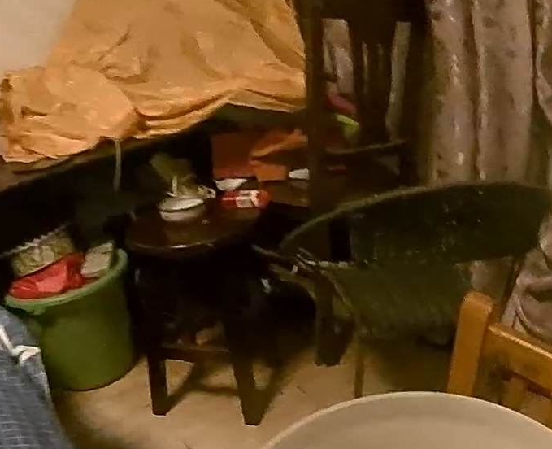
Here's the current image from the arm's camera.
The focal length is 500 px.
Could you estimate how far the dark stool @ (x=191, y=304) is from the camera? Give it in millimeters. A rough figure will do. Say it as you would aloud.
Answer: one thousand two hundred forty-one millimetres
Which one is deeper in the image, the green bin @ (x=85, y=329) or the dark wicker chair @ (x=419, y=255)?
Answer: the green bin
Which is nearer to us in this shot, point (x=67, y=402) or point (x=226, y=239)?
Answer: point (x=226, y=239)
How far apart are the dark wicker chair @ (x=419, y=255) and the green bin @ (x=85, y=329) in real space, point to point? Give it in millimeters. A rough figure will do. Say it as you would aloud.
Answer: eight hundred seventeen millimetres
